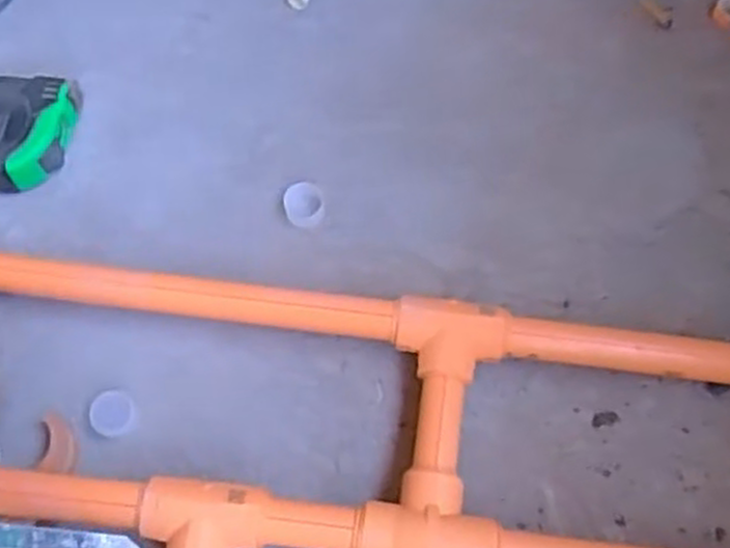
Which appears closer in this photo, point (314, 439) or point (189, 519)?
point (189, 519)

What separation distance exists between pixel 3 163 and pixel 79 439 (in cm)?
19.3

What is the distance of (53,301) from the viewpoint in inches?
21.23

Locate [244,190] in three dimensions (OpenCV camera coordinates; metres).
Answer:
(-0.086, -0.059, 0.592)

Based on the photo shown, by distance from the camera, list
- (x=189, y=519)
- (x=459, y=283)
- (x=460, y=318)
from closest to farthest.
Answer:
(x=189, y=519) < (x=460, y=318) < (x=459, y=283)

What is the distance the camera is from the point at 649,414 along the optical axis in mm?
524

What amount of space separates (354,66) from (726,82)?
0.911 ft

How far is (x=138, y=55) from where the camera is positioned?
635 mm

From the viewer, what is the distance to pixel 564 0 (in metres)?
0.64

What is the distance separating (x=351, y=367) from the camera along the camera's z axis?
21.16 inches

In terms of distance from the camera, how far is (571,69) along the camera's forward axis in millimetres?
622

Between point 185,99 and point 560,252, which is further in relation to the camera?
point 185,99

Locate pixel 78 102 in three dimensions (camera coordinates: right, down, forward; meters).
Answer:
(-0.206, -0.123, 0.601)

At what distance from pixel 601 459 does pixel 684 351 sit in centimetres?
8.4

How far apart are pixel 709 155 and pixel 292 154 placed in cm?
29.8

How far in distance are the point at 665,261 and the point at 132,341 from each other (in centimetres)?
35.8

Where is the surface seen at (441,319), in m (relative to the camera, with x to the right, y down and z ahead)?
(0.046, 0.027, 0.500)

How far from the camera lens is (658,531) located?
0.50m

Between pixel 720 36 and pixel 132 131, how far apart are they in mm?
449

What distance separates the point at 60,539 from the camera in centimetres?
31.6

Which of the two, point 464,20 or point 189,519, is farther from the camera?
point 464,20

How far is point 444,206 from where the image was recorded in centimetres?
58.1

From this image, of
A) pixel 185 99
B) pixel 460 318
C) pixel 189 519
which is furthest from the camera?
pixel 185 99
